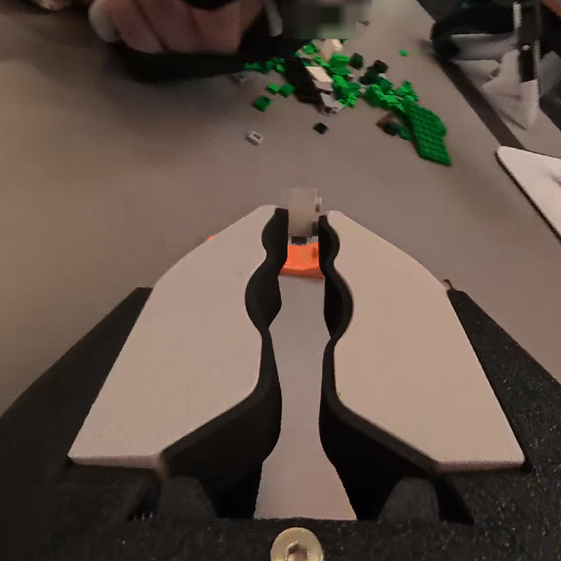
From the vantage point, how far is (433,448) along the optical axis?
6.5cm

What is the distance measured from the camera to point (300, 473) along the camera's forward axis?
6.53 inches

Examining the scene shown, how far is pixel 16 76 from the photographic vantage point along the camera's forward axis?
0.224 meters

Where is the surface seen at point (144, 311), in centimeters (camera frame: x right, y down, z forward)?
(-2.6, 0.6, 9.0)

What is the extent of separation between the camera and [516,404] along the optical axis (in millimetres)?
71

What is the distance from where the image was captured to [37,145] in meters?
0.205

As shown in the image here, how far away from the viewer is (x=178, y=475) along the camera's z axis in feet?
0.216

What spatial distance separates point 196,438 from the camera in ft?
0.223

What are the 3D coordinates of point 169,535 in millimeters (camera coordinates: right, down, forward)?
(-12, 29, 54)

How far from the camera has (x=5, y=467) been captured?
0.066 metres

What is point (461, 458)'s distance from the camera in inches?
2.53
